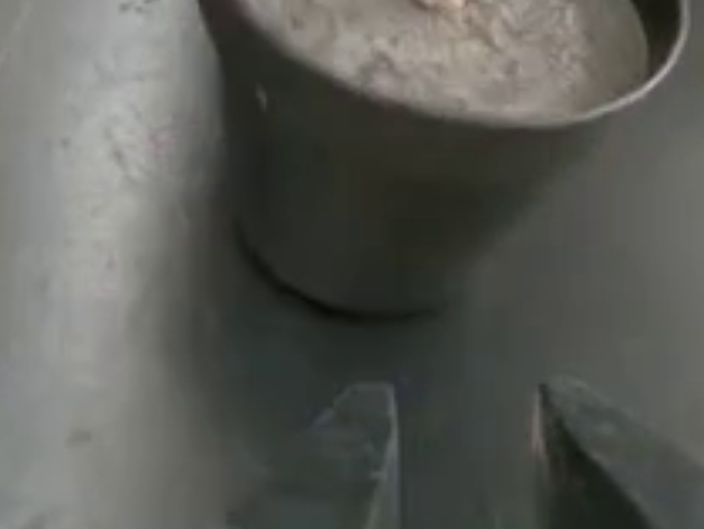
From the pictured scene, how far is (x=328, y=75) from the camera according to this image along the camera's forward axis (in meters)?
0.228

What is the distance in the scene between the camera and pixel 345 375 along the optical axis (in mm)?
302

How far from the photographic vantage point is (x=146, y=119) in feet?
1.138

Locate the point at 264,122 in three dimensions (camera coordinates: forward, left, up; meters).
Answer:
(0.257, 0.020, 0.033)

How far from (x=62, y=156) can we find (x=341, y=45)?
117mm

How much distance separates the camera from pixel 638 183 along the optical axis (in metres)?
0.363

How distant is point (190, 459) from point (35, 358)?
1.97 inches

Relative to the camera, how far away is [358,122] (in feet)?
0.764

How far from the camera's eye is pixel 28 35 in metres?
0.362

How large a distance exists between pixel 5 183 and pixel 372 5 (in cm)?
12.8

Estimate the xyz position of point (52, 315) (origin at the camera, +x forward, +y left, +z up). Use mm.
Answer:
(300, 81, -14)

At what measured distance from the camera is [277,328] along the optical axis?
0.308m

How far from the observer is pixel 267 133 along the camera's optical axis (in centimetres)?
25.8

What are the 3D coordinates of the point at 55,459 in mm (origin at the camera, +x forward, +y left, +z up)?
(275, 73, -48)

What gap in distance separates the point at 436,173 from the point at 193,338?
0.314 feet

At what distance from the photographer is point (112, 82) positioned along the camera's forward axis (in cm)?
35.5

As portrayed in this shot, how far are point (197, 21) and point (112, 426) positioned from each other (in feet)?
0.512
